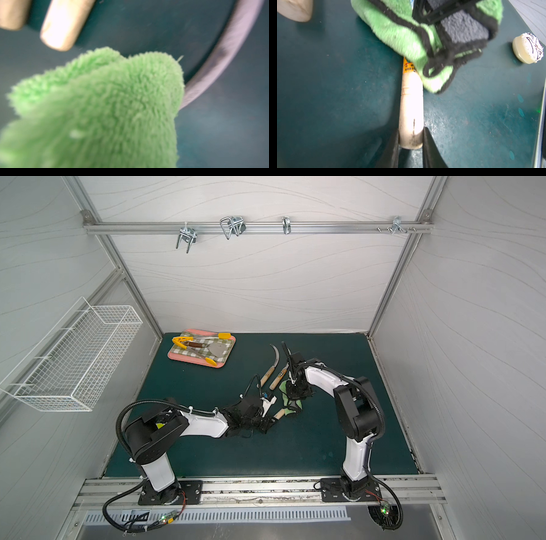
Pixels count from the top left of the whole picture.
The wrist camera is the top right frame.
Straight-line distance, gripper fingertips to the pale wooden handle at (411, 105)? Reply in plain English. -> Around 0.032 m, I'd say.
